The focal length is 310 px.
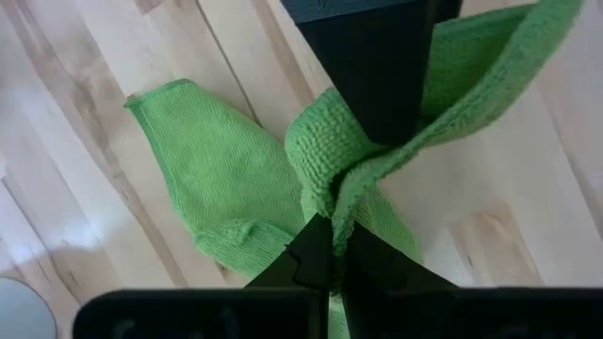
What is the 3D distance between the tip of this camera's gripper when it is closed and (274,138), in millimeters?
123

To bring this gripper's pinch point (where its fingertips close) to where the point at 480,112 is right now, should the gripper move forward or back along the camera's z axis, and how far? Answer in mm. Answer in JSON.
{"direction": "back", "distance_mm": 28}

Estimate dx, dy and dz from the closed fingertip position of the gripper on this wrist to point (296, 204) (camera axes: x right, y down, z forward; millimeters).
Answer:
(-16, 4, 109)

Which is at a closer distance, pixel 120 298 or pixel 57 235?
pixel 120 298

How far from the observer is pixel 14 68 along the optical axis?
247 mm

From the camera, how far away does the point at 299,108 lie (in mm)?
220

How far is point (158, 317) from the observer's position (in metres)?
0.035

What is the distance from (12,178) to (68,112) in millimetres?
85

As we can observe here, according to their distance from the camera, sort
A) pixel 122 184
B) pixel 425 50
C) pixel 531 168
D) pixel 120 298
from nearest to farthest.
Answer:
pixel 120 298, pixel 425 50, pixel 531 168, pixel 122 184

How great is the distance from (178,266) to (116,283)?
0.211 feet

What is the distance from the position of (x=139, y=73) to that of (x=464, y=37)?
230 mm

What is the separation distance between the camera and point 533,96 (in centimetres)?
19.6

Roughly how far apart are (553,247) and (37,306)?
427 mm

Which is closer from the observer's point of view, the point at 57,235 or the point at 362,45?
the point at 362,45

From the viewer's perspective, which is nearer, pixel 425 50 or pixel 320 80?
pixel 425 50

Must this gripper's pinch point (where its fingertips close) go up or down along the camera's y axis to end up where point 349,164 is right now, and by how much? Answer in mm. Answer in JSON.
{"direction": "up", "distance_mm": 22}

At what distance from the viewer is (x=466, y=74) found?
87mm

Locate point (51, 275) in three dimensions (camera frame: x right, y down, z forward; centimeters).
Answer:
(-23.1, 9.4, 27.6)

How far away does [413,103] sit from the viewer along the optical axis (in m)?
0.072

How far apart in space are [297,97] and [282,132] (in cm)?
2.7

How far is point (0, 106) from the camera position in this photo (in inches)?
10.03

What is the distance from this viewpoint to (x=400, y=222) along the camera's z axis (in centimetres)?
21.4

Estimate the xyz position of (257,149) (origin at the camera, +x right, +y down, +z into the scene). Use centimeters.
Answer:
(-3.3, -1.6, 21.7)

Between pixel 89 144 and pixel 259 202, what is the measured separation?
15.3 cm

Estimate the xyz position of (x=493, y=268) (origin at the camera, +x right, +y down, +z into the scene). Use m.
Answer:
(0.136, 0.070, 0.218)

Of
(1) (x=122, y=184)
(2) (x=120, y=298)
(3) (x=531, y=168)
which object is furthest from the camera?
(1) (x=122, y=184)

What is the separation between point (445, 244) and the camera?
0.220 metres
